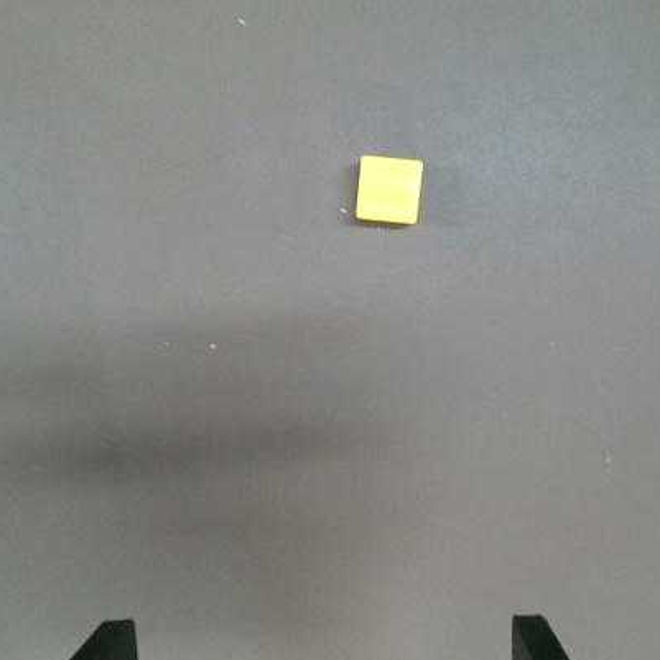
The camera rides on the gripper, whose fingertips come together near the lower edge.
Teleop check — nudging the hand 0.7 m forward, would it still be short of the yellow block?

no

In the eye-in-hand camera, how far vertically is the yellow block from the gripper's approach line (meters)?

About 0.191 m up.

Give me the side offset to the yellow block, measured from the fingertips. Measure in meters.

Around 0.033 m to the right.

